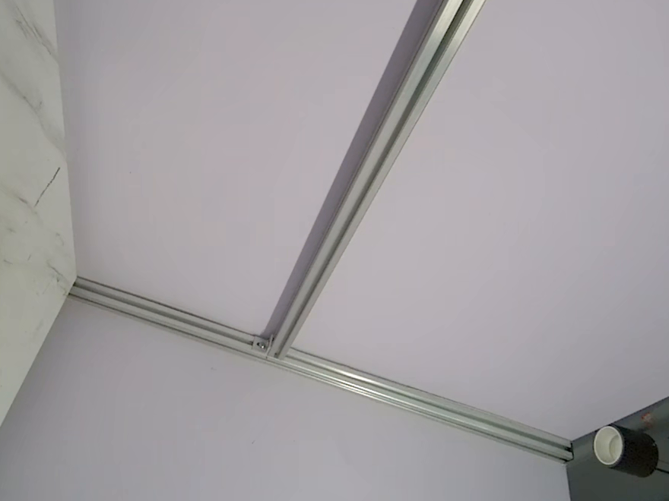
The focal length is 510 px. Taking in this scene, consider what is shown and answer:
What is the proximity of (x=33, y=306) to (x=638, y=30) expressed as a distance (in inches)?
28.71

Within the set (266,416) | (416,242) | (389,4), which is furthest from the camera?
(266,416)

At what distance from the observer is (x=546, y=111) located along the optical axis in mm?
562

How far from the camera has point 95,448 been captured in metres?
0.751

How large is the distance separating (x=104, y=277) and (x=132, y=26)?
477mm

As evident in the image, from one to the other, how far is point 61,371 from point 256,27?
61.8 centimetres

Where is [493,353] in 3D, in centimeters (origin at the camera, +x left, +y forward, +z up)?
(-23.4, 87.6, -15.0)

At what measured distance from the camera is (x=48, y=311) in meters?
0.726

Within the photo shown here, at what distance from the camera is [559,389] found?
92.6 cm

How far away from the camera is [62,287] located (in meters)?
0.767

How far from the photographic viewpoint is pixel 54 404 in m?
0.760

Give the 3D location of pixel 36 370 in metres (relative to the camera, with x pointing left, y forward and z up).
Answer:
(0.500, 0.776, -0.190)

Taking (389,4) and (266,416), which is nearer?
(389,4)

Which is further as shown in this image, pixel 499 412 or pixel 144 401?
pixel 499 412

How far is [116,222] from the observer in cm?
75.6

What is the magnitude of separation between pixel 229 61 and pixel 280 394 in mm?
571

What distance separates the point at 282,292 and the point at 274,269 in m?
0.059

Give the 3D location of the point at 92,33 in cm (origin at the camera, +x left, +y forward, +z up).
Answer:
(27.1, 53.3, 22.9)

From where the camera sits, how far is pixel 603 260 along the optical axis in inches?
27.80

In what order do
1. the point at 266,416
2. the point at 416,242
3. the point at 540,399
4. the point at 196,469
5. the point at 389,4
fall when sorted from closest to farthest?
the point at 389,4, the point at 416,242, the point at 196,469, the point at 266,416, the point at 540,399

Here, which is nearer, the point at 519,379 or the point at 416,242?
the point at 416,242

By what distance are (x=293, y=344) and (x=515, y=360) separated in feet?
1.147

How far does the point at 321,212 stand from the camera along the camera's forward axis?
2.309ft
